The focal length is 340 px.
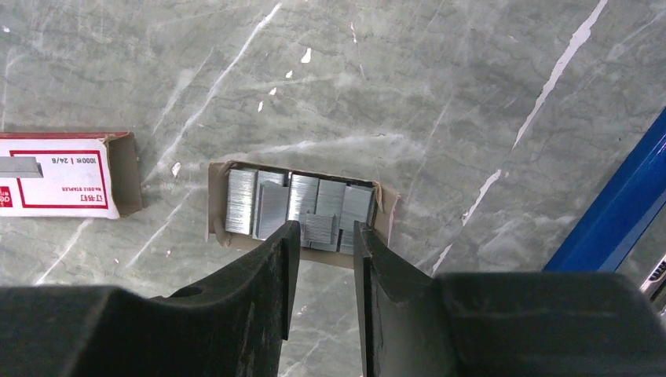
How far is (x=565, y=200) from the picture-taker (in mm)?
159

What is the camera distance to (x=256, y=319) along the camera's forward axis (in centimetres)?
7.4

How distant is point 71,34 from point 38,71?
24 millimetres

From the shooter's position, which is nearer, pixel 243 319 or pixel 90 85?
pixel 243 319

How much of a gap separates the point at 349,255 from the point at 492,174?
0.256ft

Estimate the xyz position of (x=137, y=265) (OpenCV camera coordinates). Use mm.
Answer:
(-107, 42, 179)

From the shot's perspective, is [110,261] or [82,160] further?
[110,261]

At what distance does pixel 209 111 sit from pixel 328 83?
0.06 m

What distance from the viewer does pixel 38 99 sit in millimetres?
160

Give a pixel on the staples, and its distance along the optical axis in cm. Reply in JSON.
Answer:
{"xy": [304, 207], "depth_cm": 15.7}

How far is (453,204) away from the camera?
0.16 meters

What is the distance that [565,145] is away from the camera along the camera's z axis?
0.15m

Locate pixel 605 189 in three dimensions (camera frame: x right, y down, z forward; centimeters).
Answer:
(12.3, 0.1, 15.6)

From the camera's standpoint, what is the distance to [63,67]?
0.512ft

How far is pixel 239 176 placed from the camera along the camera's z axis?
6.10 inches

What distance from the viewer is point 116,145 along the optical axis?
15.3cm

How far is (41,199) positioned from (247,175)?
97 millimetres

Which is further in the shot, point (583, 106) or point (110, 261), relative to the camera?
point (110, 261)
